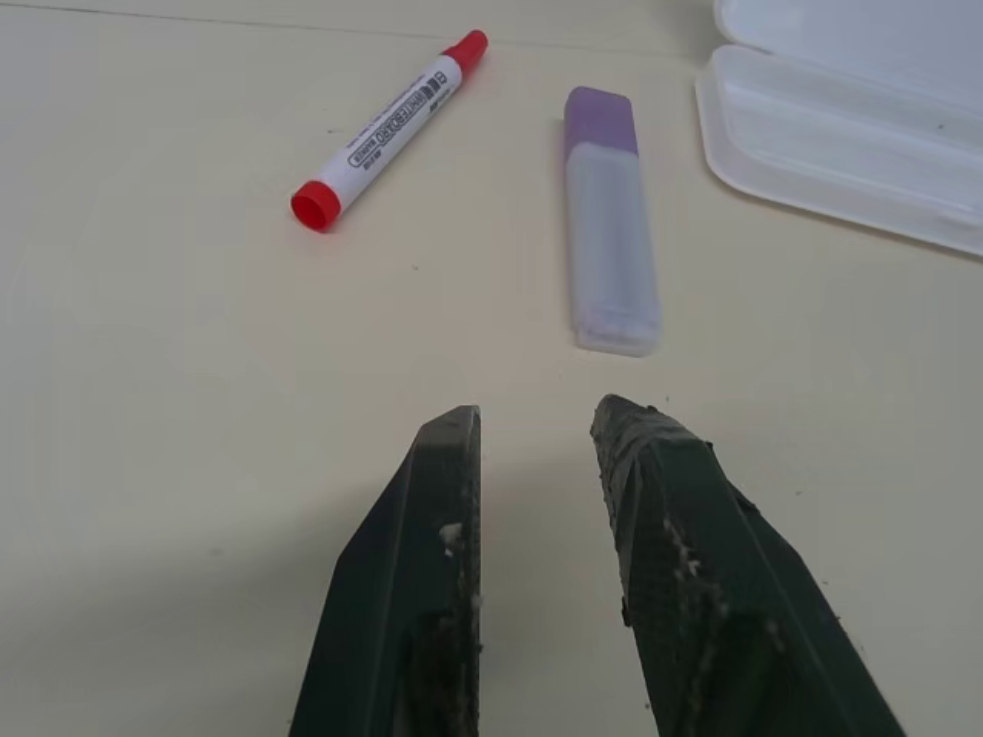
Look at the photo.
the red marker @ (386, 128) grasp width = 0.014 m
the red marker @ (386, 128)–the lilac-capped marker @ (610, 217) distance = 0.082 m
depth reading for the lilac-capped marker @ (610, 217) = 0.203 m
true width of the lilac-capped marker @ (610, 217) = 0.028 m
